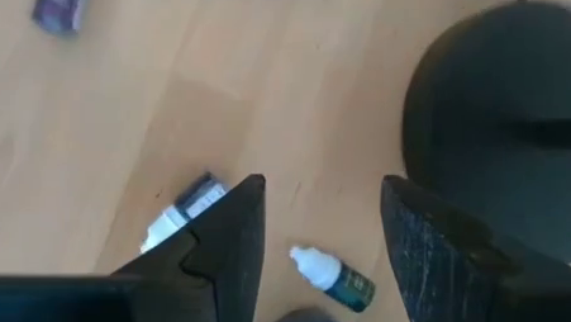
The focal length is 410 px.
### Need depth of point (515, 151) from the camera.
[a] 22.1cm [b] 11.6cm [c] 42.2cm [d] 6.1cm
a

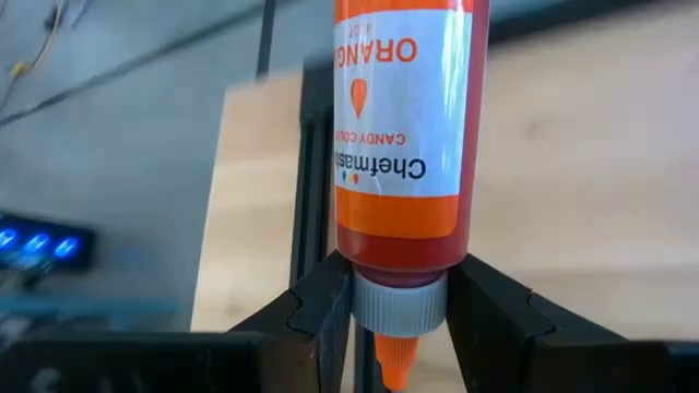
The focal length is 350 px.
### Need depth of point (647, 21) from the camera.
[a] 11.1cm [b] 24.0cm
b

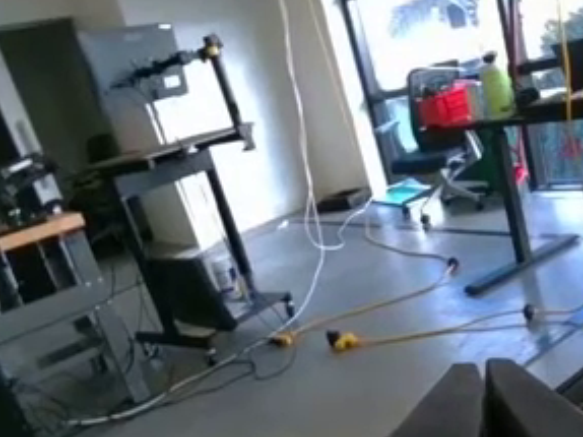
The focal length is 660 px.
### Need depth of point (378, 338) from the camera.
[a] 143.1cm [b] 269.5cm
b

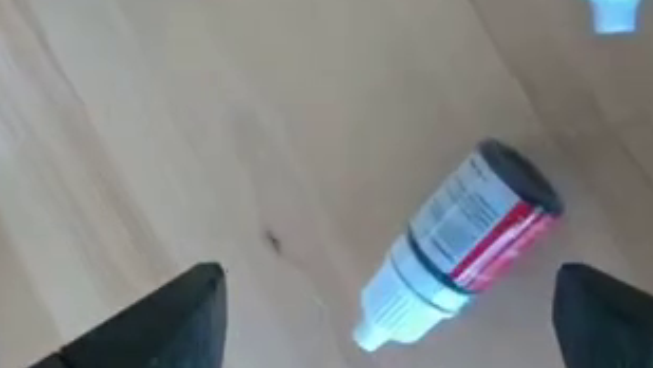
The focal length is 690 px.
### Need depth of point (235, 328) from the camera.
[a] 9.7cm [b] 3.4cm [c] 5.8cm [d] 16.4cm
d

